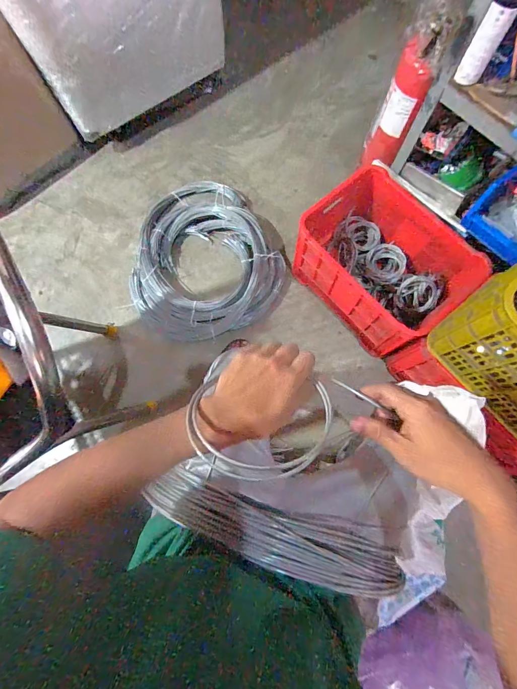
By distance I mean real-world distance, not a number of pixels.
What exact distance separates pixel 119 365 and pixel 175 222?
0.637m

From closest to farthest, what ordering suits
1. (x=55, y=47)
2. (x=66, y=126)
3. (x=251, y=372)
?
(x=251, y=372) → (x=55, y=47) → (x=66, y=126)

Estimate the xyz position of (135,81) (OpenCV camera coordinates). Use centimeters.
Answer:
(-50.5, -107.8, 130.1)

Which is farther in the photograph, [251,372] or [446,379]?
[446,379]

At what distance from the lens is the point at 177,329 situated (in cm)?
123.5

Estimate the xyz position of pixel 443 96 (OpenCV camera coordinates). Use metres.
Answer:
(0.505, -0.679, 0.868)

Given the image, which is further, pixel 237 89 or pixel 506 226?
pixel 237 89

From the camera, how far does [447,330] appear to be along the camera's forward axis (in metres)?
0.850

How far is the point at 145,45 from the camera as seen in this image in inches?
48.49

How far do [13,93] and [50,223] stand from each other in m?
0.455

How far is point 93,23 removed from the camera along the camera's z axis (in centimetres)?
107.8

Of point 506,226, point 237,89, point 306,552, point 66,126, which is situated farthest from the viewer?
point 237,89

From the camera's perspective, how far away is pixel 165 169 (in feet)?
4.968

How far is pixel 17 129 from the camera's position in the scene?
4.079ft

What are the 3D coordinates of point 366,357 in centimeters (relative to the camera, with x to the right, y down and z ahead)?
(41.3, 4.9, 121.2)

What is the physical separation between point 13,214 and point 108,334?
71.8 centimetres

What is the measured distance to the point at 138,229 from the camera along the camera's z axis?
143.4cm

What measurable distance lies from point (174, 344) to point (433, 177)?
1103mm

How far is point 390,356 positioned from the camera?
45.56 inches

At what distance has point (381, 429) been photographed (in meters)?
0.337

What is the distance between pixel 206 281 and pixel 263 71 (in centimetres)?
117.5

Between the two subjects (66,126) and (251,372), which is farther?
(66,126)

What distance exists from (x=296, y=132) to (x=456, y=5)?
2.924ft
